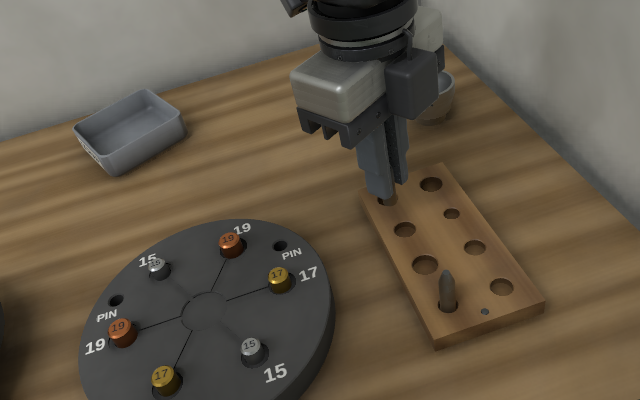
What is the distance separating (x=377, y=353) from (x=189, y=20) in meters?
0.542

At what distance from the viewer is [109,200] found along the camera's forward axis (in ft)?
2.043

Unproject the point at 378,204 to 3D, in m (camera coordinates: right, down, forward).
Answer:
(0.055, 0.004, 0.511)

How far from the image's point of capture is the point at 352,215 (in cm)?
53.0

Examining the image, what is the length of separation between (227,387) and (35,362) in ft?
0.648

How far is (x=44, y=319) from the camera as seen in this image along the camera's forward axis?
0.508 metres

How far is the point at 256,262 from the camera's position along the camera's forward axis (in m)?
0.474

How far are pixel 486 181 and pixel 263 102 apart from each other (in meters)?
0.318

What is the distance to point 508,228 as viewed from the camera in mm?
480

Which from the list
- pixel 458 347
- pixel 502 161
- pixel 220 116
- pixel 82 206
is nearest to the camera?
pixel 458 347

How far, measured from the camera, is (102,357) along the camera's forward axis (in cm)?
43.1

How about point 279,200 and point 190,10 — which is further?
point 190,10

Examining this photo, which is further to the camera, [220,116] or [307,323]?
[220,116]

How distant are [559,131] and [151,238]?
43.2 cm

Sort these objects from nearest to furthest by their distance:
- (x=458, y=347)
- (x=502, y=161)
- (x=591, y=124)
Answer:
(x=458, y=347)
(x=591, y=124)
(x=502, y=161)

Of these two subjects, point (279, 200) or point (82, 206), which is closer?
point (279, 200)

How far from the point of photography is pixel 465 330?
0.400m

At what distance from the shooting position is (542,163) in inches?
20.93

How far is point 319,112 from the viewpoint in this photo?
0.356 metres

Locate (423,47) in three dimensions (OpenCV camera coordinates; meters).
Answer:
(0.071, -0.105, 0.376)

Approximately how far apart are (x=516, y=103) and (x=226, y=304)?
0.405 m

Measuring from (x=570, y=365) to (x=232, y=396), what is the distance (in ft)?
0.776

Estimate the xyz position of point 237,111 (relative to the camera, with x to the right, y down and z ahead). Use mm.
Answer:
(-107, -115, 710)
